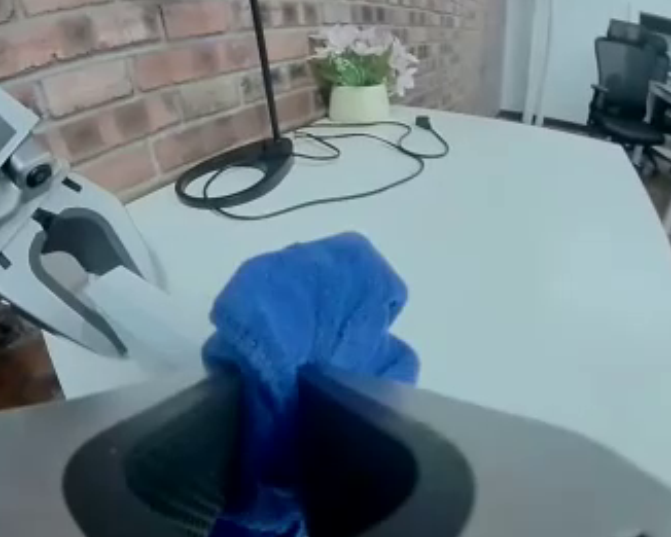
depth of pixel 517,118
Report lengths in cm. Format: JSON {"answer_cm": 295.2}
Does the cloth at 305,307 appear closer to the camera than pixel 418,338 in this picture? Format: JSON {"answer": true}
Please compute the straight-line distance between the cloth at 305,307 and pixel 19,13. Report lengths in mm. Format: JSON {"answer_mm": 408}
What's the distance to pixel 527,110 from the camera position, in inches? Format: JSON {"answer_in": 111.3}
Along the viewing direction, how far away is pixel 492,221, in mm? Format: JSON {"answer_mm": 312}
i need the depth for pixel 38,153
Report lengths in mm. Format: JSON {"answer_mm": 119}
